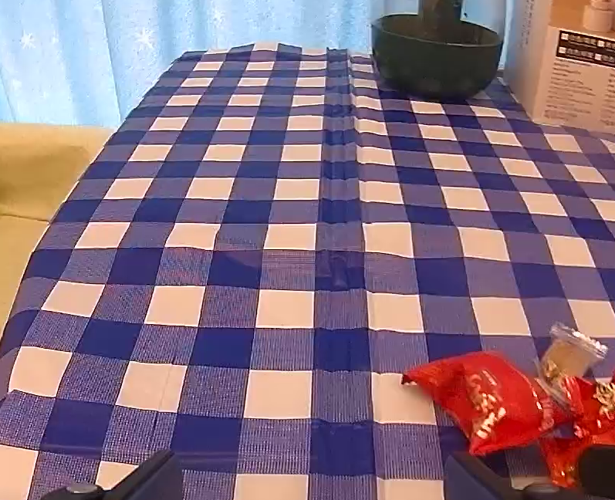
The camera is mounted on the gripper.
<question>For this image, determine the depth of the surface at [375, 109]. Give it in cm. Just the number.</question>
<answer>49.2</answer>
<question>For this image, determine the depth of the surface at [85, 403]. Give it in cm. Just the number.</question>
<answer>23.3</answer>
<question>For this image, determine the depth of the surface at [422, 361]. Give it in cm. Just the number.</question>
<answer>25.9</answer>
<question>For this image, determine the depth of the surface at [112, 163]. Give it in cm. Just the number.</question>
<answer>40.6</answer>
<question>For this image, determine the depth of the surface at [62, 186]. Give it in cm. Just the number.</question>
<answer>93.0</answer>
